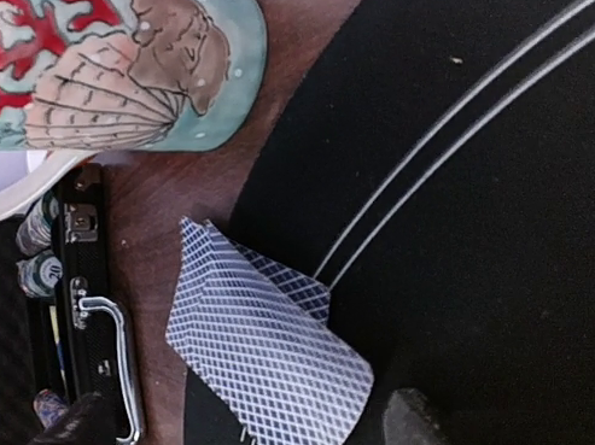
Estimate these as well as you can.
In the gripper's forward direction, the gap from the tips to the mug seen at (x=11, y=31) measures 3.5 centimetres.
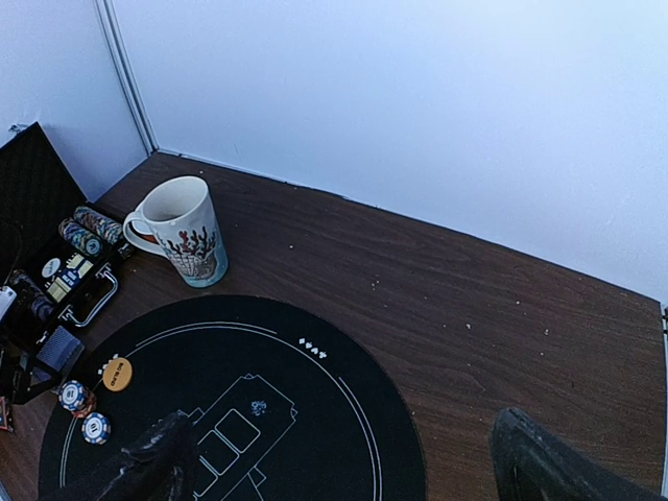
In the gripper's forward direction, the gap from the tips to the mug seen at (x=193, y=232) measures 32.1 centimetres.
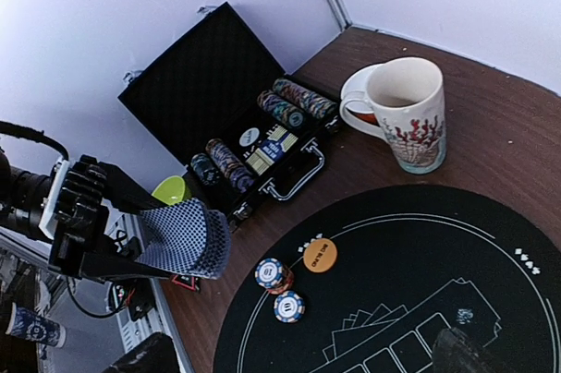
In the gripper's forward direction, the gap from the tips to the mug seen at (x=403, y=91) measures 32.4 centimetres.
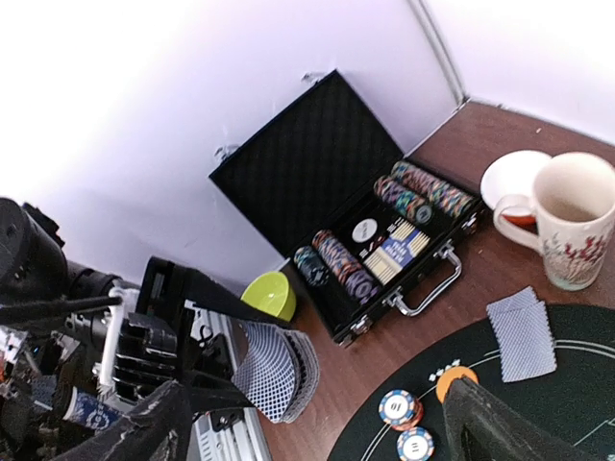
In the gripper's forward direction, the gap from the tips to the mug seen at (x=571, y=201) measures 19.7 centimetres.
